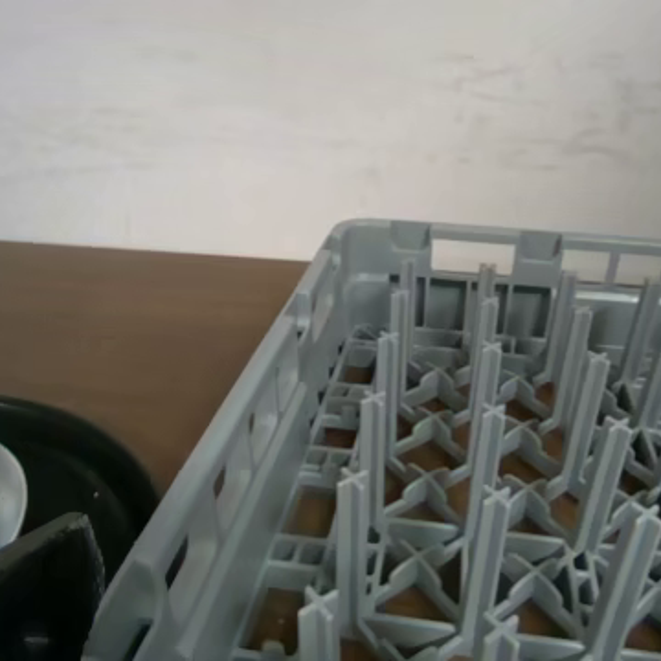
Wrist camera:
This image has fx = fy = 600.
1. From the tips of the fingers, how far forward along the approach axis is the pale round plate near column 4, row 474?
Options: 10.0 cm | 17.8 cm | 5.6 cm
17.8 cm
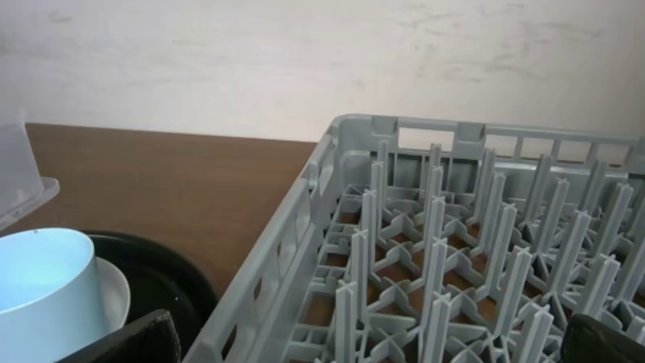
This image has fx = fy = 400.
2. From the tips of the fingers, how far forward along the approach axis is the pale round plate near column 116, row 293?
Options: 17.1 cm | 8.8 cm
17.1 cm
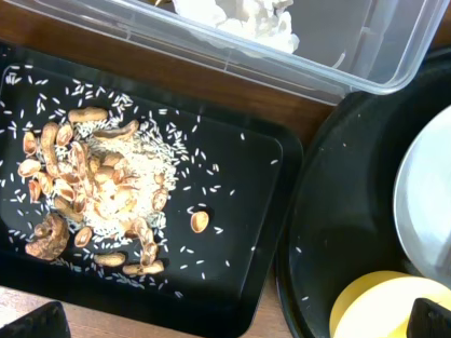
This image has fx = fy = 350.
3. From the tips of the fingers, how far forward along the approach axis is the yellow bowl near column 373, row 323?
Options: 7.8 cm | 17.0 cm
17.0 cm
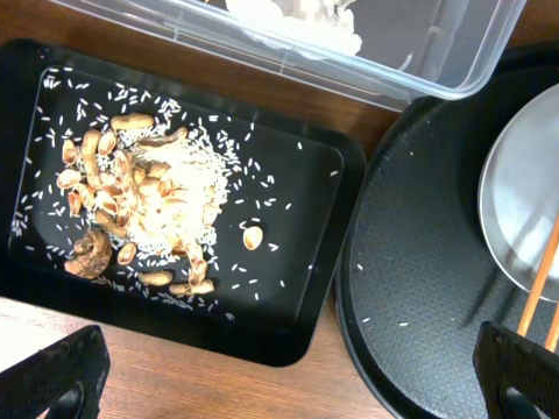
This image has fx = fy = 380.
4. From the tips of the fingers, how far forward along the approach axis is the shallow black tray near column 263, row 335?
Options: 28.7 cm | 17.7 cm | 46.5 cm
17.7 cm
